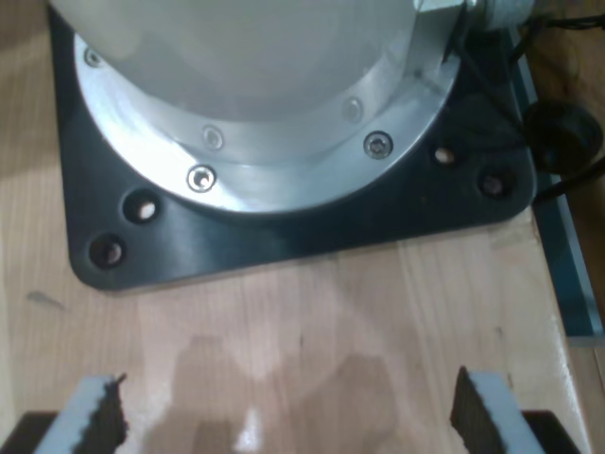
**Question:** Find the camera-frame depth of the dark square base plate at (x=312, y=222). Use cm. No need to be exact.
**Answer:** 18 centimeters.

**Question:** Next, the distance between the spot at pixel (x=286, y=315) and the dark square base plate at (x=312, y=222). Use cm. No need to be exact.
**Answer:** Around 3 centimeters.

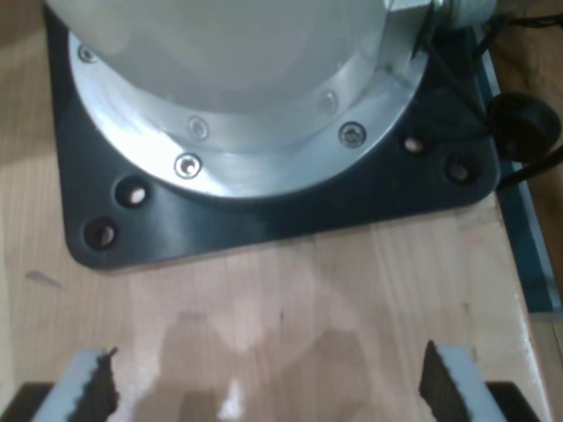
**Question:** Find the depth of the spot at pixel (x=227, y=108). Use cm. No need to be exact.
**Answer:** 15 centimeters.

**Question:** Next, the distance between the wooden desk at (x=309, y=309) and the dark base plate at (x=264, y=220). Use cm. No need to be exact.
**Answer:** Around 3 centimeters.

